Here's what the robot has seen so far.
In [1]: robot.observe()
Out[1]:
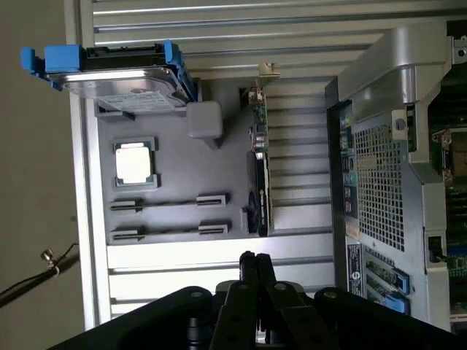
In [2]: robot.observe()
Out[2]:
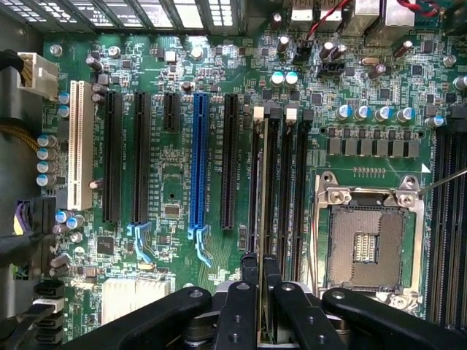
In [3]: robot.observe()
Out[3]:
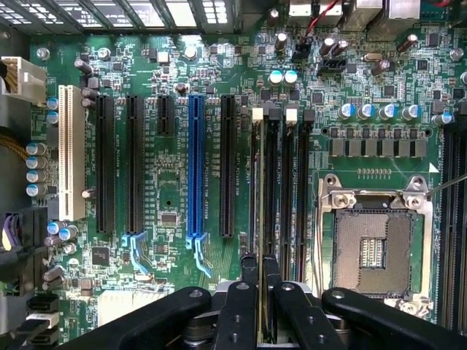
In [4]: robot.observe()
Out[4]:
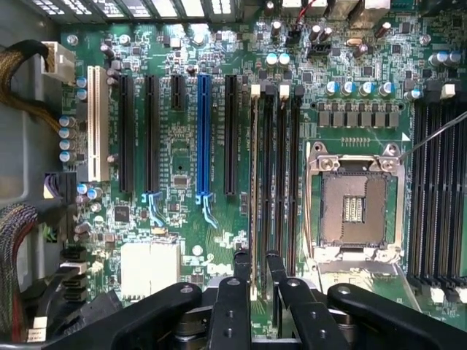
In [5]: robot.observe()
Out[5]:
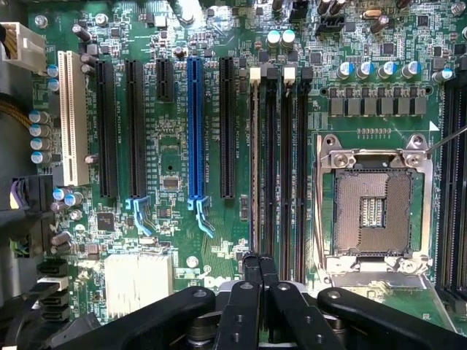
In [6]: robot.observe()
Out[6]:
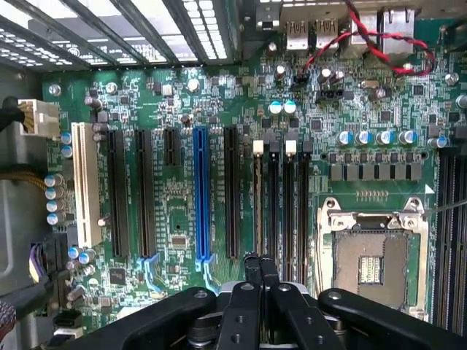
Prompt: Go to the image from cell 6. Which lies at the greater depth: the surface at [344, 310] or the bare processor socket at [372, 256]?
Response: Farther: the bare processor socket at [372, 256]

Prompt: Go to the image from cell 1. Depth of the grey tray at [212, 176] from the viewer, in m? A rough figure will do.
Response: Its depth is about 0.37 meters.

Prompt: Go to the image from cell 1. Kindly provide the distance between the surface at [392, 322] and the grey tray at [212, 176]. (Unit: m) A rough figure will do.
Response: Looks like 0.30 meters.

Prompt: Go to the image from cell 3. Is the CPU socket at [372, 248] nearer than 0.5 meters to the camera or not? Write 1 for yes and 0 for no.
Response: 1

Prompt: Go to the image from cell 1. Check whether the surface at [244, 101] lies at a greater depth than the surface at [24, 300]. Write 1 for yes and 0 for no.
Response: 0

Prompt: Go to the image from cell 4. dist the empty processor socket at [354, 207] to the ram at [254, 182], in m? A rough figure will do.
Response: Straight line: 0.08 meters.

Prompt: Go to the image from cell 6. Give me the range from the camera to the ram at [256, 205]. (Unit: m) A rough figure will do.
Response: It's about 0.20 meters away.

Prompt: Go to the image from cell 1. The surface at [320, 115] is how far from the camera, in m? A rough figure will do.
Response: The surface at [320, 115] sits about 0.37 meters away.

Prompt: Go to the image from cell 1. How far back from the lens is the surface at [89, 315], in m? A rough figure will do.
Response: I'd say 0.38 meters.

